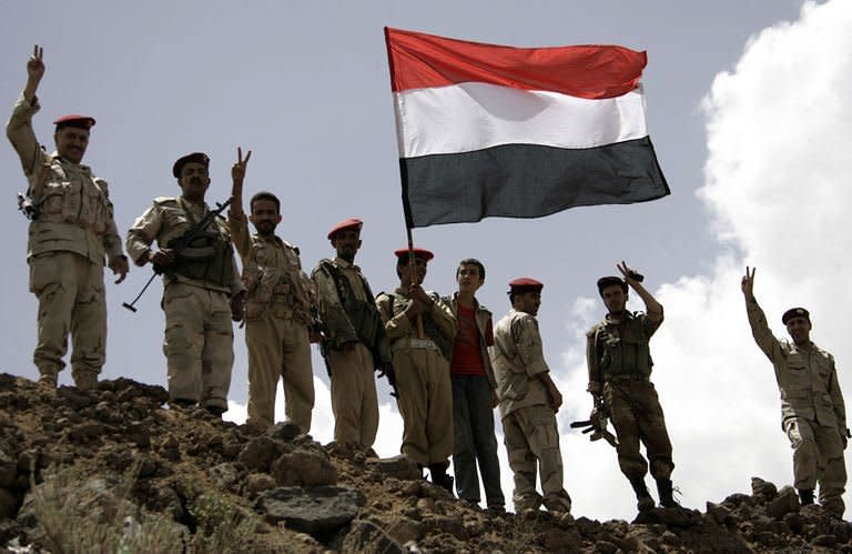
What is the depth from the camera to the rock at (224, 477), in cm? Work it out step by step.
Edges: (209, 474), (239, 474)
Real size across the view ≈ 19.0 cm
Size in the image = 239 − 209 = 30 px
Focal length ≈ 1370 px
Depth = focal length × real size ÷ size in the image = 1370 × 19.0 ÷ 30 = 867.7 cm
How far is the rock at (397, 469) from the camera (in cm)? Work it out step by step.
Edges: (368, 465), (419, 466)
Real size across the view ≈ 36.1 cm
Size in the image = √((419 − 368)² + (466 − 465)²) = 51 px
Depth = focal length × real size ÷ size in the image = 1370 × 36.1 ÷ 51 = 969.7 cm
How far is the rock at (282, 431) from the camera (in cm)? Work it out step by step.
Edges: (267, 431), (302, 431)
Real size across the view ≈ 24.1 cm
Size in the image = 302 − 267 = 35 px
Depth = focal length × real size ÷ size in the image = 1370 × 24.1 ÷ 35 = 943.3 cm
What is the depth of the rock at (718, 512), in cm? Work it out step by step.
Edges: (707, 502), (732, 525)
Real size across the view ≈ 28.9 cm
Size in the image = √((732 − 707)² + (525 − 502)²) = 34 px
Depth = focal length × real size ÷ size in the image = 1370 × 28.9 ÷ 34 = 1164.5 cm
